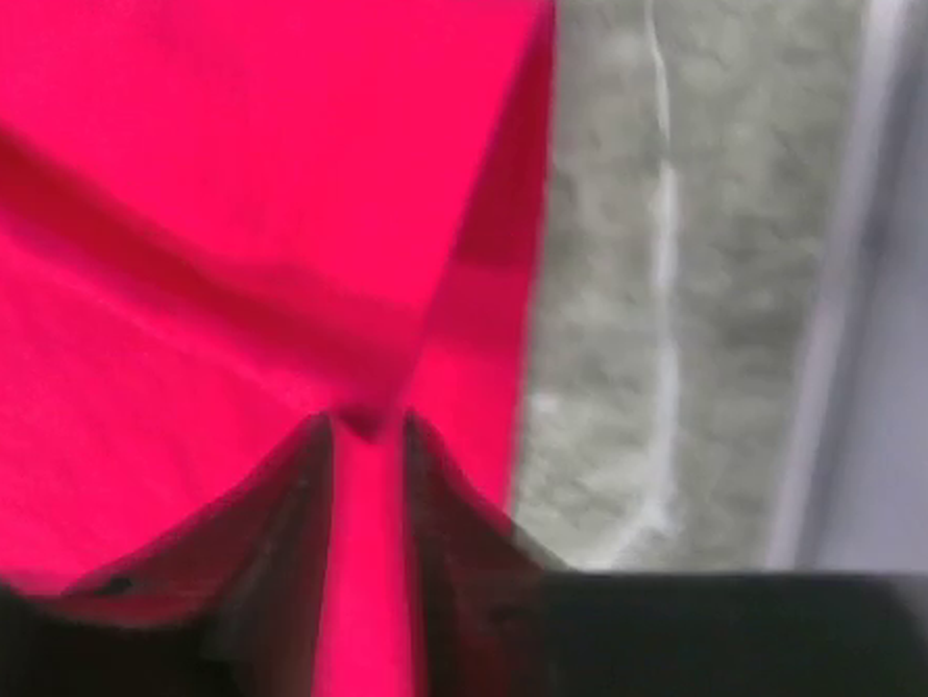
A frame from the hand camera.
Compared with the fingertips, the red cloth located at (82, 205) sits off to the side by 7.5cm left.
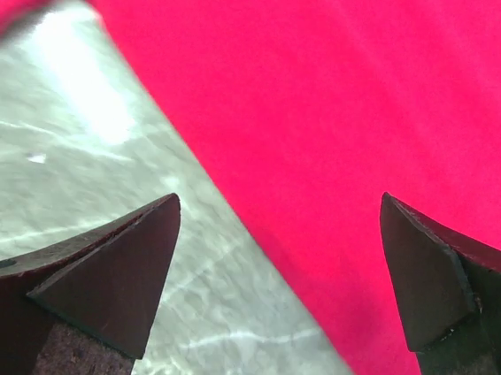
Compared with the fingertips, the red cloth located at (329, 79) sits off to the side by 3.0cm right.
